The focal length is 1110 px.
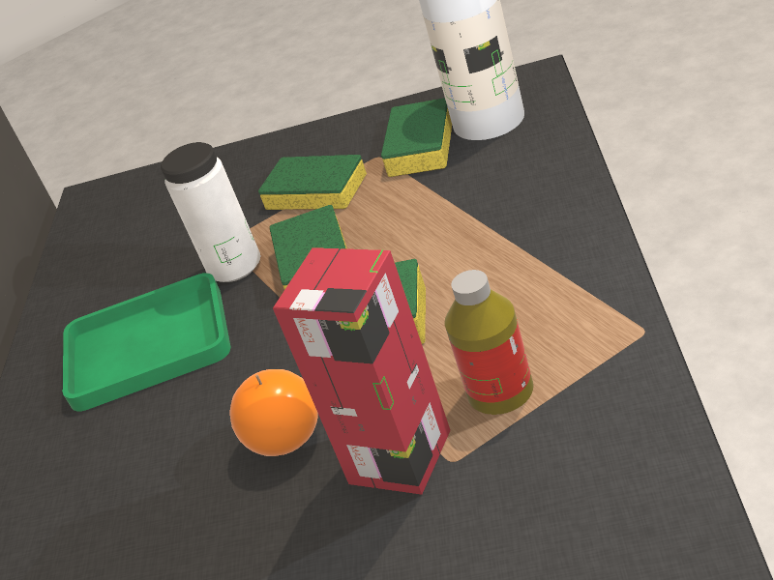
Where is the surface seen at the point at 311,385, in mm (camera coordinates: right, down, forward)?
(-59, 75, 868)

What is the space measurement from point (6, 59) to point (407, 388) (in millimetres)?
3164

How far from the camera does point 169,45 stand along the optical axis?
11.139ft

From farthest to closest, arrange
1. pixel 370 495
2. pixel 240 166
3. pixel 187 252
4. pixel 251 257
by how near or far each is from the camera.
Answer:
1. pixel 240 166
2. pixel 187 252
3. pixel 251 257
4. pixel 370 495

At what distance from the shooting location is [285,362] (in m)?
1.091

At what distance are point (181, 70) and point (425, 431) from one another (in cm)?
252.1

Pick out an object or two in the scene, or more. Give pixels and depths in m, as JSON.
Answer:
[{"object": "jar", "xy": [210, 212], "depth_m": 1.161}, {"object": "box", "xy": [365, 366], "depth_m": 0.827}]

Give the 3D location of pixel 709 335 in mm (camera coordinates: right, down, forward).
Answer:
(532, 76, 1831)

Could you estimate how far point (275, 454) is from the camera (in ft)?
3.181

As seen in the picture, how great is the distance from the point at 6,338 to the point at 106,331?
0.167 meters

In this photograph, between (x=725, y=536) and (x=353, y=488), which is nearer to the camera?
(x=725, y=536)

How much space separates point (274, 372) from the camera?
3.197 ft

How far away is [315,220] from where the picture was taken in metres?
1.208

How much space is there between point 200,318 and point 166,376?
0.292ft

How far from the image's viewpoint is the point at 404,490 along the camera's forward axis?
916 millimetres

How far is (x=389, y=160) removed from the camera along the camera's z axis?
4.221 feet

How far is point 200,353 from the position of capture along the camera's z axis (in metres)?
1.110

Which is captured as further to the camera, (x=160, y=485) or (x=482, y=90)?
(x=482, y=90)
